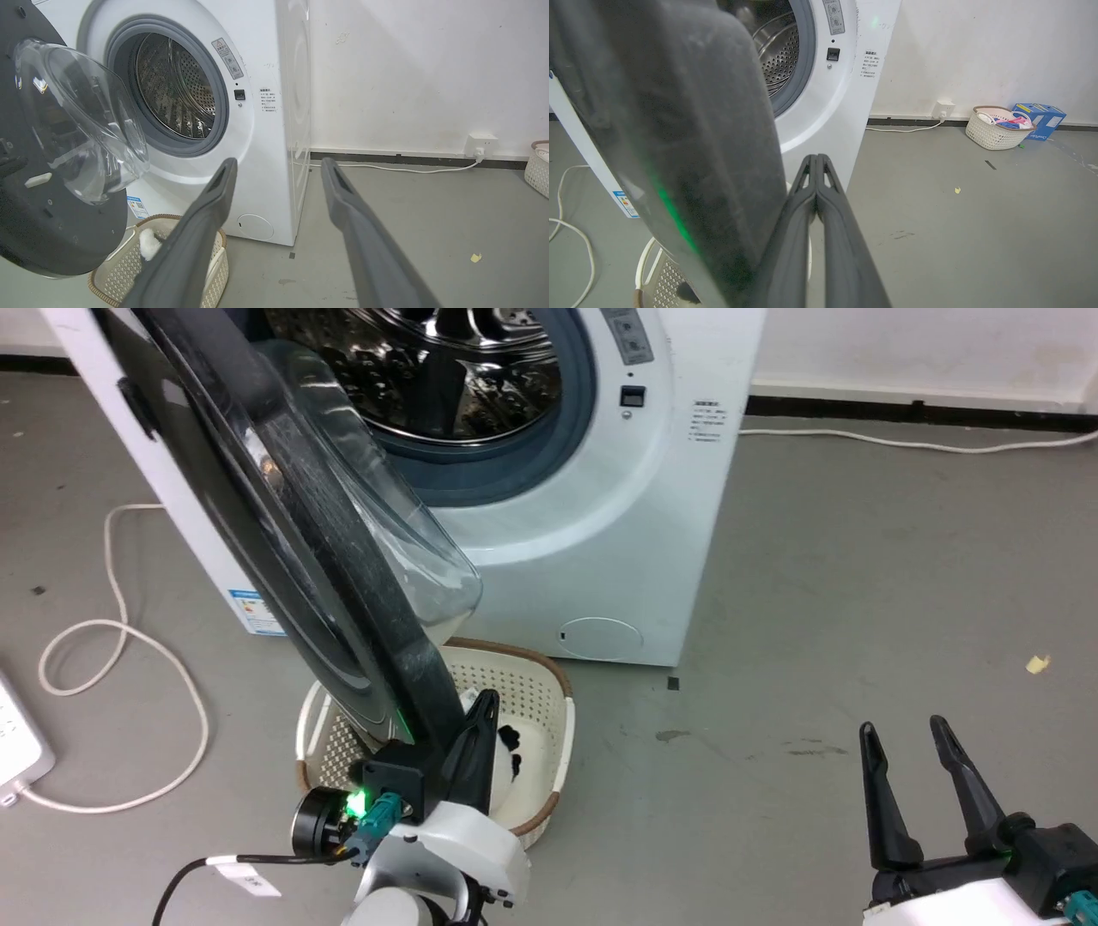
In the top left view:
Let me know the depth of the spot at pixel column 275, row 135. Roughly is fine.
45 cm

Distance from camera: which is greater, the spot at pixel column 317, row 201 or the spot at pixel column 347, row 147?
The spot at pixel column 347, row 147

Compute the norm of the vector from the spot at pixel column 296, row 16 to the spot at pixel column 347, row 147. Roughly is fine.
65 cm

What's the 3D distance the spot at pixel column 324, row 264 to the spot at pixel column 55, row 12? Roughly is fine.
94 cm

